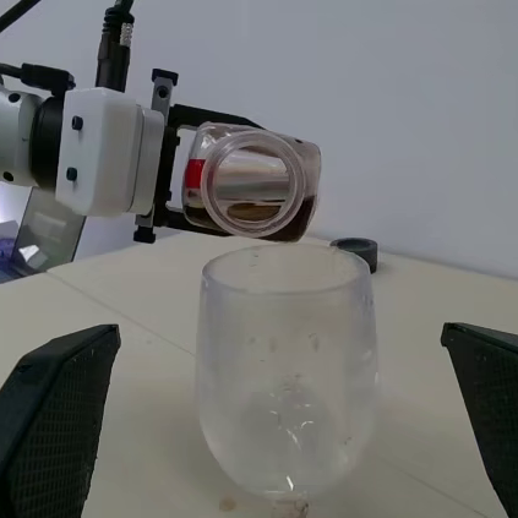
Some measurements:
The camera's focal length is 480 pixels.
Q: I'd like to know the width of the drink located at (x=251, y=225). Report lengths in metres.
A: 0.053 m
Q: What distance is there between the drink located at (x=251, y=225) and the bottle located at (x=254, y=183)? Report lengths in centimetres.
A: 1.7 cm
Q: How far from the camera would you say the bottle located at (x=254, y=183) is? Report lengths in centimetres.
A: 18.7 cm
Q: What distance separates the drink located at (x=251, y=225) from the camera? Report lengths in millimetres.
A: 195 mm
